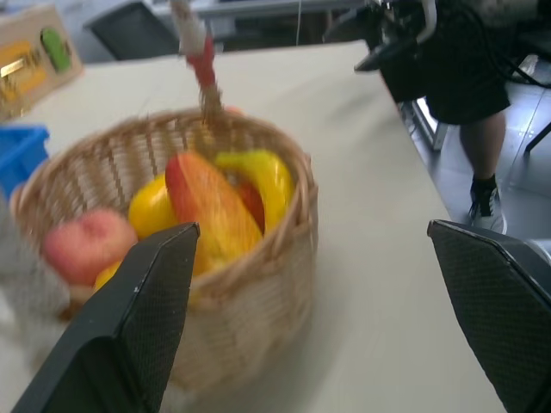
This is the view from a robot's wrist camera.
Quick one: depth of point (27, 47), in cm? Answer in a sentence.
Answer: In camera coordinates, point (27, 47) has a depth of 59.1 cm.
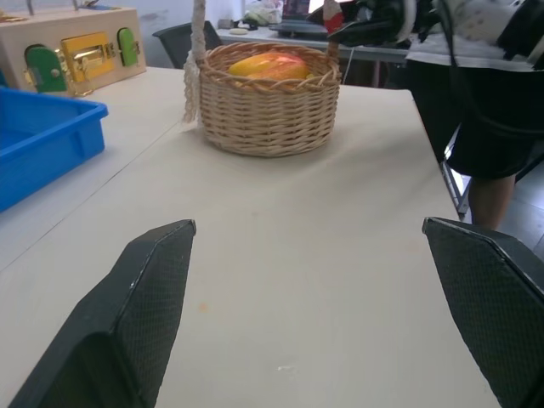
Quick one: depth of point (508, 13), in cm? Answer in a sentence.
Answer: In camera coordinates, point (508, 13) has a depth of 34.7 cm.
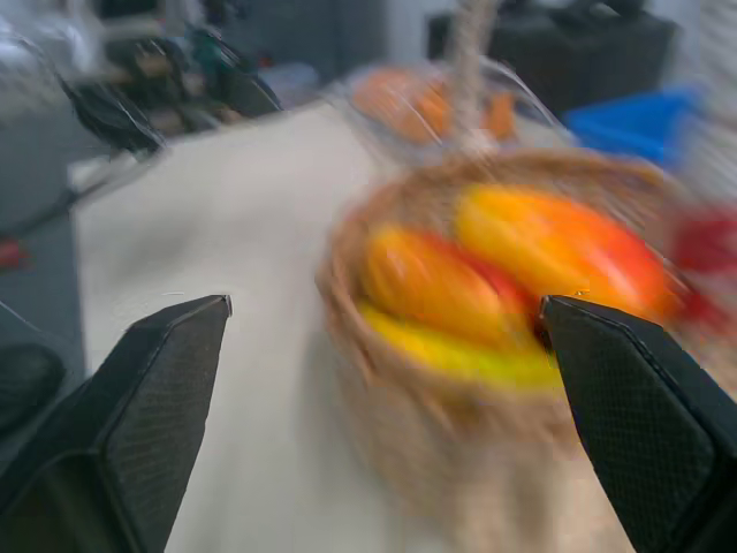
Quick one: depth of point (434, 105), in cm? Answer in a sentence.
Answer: In camera coordinates, point (434, 105) has a depth of 48.7 cm.
